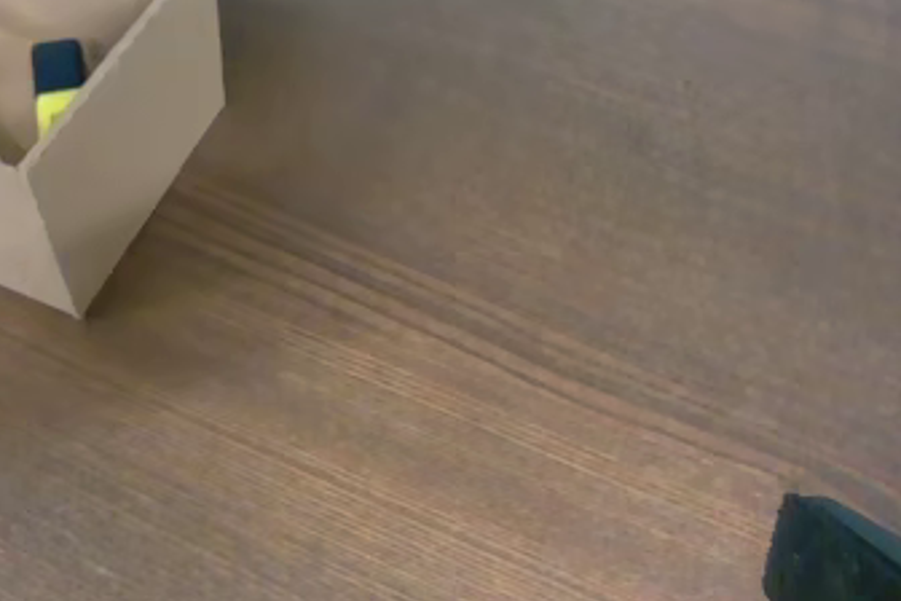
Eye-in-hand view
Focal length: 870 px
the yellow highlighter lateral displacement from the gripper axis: 6.0 in to the left.
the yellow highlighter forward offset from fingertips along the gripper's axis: 13.6 in.
